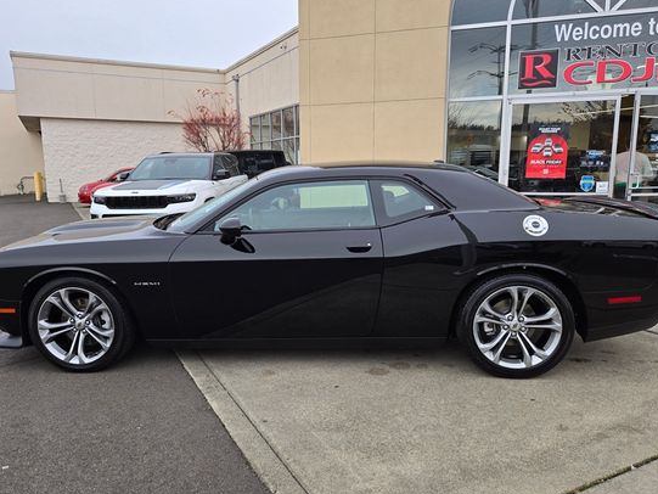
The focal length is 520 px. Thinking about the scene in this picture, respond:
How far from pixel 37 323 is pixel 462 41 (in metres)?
7.96

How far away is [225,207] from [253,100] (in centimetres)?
1865

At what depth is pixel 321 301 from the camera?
3720 mm

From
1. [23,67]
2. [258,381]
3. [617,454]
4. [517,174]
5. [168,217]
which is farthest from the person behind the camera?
[23,67]

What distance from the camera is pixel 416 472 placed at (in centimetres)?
260

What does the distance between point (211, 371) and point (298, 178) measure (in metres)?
1.60

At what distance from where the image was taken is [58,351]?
12.6ft

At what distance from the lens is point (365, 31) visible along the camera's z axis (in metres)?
9.20

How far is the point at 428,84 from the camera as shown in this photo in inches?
356

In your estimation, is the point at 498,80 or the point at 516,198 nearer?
the point at 516,198

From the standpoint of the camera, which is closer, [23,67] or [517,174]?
[517,174]

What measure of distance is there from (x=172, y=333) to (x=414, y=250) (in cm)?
189

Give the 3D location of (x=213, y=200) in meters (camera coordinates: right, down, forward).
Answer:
(-0.94, -0.38, 4.22)

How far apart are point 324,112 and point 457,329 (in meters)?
6.69

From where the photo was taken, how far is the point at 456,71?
911 centimetres

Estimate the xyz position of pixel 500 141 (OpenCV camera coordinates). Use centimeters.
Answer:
(290, -177, 896)

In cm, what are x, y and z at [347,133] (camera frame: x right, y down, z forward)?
(33, -207, 957)

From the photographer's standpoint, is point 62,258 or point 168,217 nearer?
point 62,258

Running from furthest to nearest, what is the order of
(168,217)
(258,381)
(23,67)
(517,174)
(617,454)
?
(23,67) > (517,174) > (168,217) > (258,381) > (617,454)

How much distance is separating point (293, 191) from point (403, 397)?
170cm

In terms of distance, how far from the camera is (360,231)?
3760 mm

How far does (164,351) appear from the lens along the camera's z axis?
4242 millimetres

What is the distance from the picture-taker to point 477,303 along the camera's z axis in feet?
12.1
